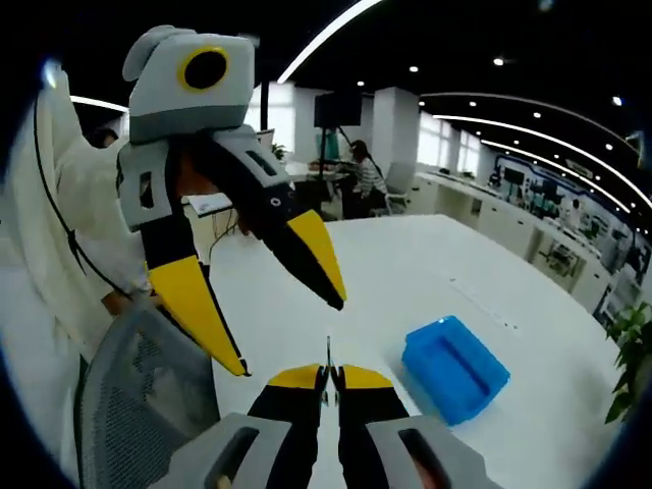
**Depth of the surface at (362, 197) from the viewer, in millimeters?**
2282mm

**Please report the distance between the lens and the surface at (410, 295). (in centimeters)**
47.2cm

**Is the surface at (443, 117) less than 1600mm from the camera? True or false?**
False

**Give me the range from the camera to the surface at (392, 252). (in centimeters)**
65.7cm

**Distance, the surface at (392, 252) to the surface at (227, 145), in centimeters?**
61.8cm

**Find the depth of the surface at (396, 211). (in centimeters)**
224.8cm

